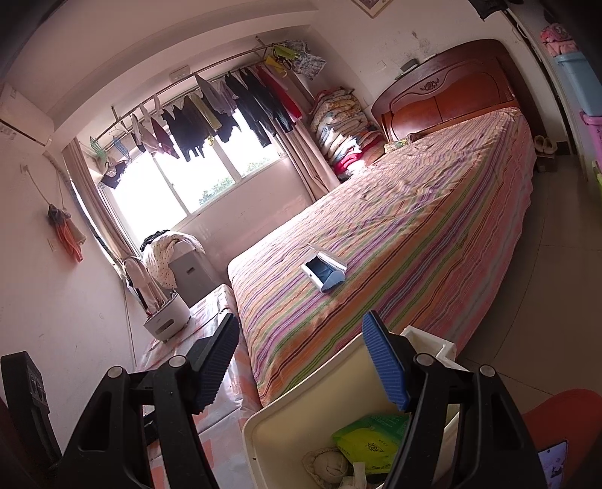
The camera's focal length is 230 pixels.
which of point 366,124 and point 295,351 does the camera see from farther away
(A) point 295,351 (B) point 366,124
(B)
Estimate how far from the lens point 258,377 is.
(A) 23.5 cm (B) 58.8 cm (C) 14.9 cm (D) 37.2 cm
(D)
Depth estimate for point 256,429, please.
(A) 22.0 cm (B) 11.8 cm
(A)
In the actual world, point 295,351 is how far from point 258,377?
(A) 2.5 cm (B) 10.0 cm (C) 5.0 cm (D) 20.1 cm
(B)
Checking: how far is point 305,440 from my camera right now?
(A) 24.5 cm (B) 44.0 cm (C) 141.9 cm (D) 79.0 cm
(A)
Find the distance between point 225,383 and the camera.
(A) 34.5 cm (B) 56.0 cm (C) 21.2 cm
(A)
